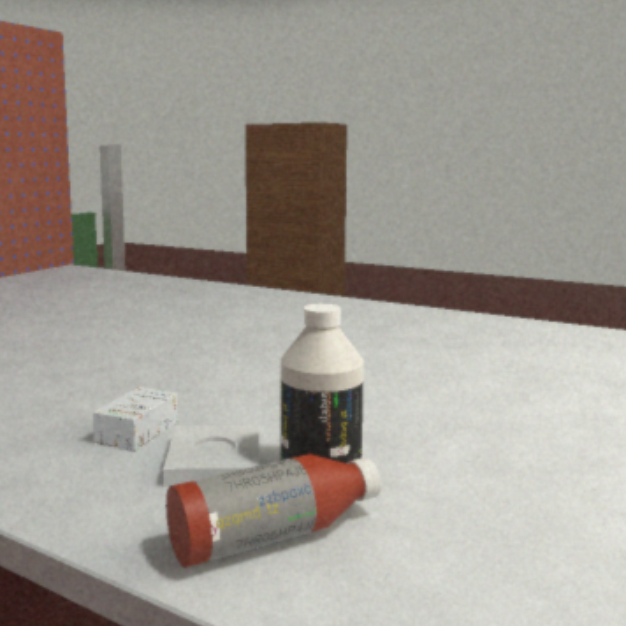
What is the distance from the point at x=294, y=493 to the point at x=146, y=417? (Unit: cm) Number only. 21.9
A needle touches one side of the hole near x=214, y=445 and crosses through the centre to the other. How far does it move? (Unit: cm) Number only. 3.8
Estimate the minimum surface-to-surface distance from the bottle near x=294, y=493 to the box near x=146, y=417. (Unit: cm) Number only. 15.3
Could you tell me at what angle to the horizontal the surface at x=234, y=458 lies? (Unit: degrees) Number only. 5
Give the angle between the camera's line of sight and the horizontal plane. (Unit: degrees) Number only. 14
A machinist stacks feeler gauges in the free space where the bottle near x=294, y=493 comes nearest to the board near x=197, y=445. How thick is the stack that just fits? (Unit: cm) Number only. 4.5
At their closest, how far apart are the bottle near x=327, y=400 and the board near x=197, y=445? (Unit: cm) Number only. 1.8
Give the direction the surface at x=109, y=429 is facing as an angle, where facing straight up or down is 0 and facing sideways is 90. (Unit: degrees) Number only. 90
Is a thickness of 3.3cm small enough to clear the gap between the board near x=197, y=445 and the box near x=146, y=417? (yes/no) no
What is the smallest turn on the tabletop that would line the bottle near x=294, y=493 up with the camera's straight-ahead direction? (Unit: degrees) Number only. 60
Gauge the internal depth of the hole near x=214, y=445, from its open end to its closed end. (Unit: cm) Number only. 0.4
